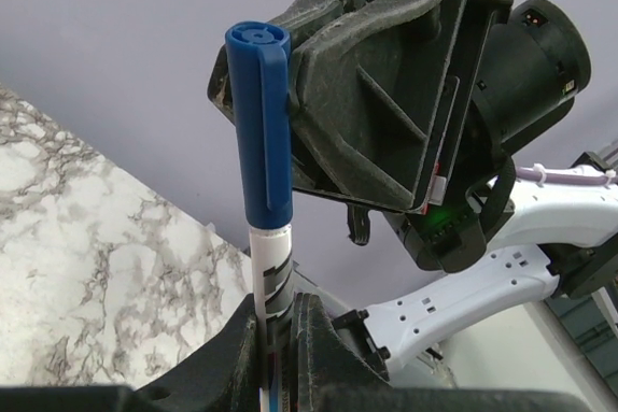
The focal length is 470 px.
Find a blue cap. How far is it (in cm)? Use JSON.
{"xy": [256, 40], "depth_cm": 8.5}
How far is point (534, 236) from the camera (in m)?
0.373
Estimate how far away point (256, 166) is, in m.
0.096
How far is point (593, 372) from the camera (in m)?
2.176
